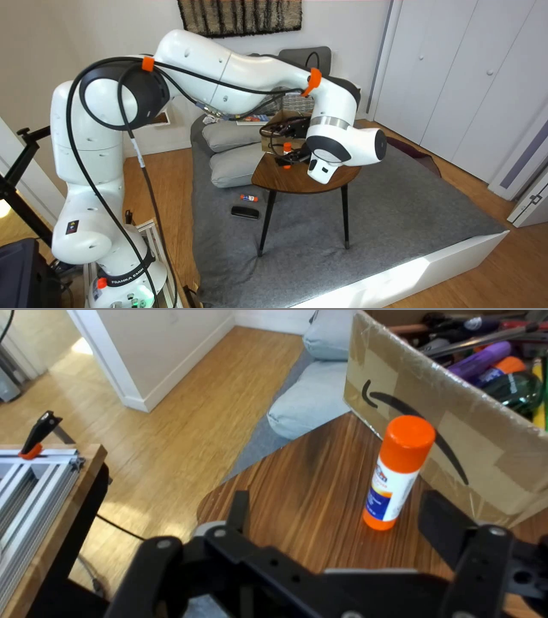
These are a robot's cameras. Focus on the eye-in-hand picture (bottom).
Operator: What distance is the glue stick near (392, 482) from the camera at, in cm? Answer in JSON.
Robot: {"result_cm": 20.0}
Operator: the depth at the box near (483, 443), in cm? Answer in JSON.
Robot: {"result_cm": 20.7}
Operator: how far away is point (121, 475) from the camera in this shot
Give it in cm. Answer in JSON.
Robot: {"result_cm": 164.3}
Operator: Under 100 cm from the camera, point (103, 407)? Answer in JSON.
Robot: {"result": false}
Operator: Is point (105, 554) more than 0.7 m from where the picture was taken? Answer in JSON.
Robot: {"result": true}
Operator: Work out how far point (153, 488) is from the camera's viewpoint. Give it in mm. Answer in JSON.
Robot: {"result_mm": 1572}
